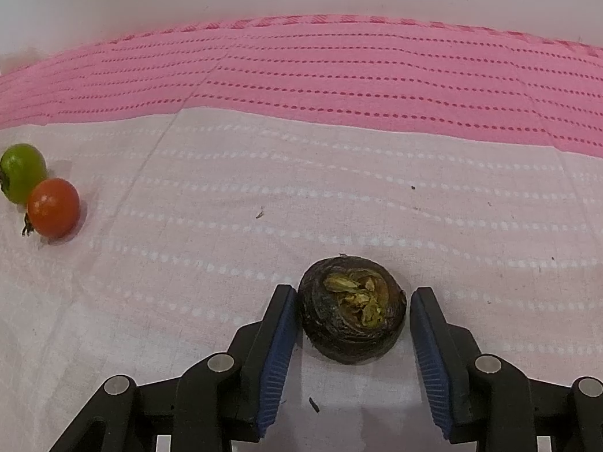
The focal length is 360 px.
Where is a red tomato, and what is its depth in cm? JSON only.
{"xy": [54, 205], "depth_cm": 13.0}
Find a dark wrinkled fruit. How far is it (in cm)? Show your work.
Position in the image: (352, 303)
Opposite edges: (300, 310), (405, 310)
Apparent size = 405 − 300 = 105 px
Real size ≈ 3.4 cm
Depth = focal length × real size ÷ apparent size = 360 × 3.4 ÷ 105 = 11.7 cm
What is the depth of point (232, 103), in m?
0.208
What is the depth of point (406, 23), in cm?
27.8
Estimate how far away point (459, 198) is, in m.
0.164
